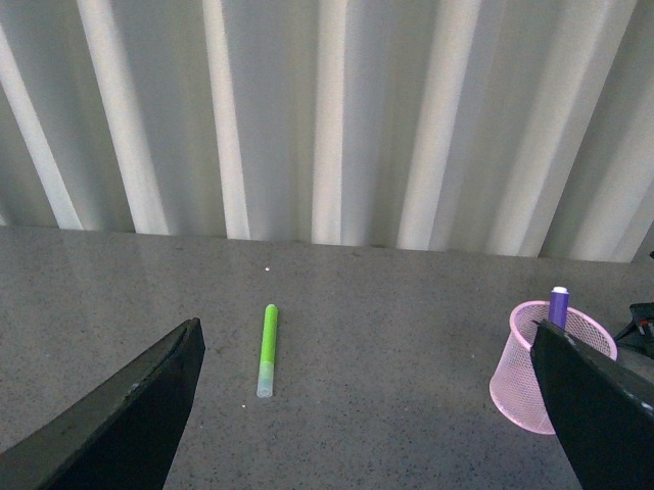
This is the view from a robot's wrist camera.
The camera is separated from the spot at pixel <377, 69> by 543 millimetres.
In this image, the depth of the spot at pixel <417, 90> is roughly 569 millimetres.
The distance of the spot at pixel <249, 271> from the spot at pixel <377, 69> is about 335 millimetres.
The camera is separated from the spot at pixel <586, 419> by 81 millimetres.
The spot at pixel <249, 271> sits 611 millimetres from the camera.
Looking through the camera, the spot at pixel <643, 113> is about 561 millimetres away.
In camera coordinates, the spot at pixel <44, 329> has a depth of 485 millimetres.
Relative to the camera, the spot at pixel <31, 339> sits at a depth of 469 millimetres.
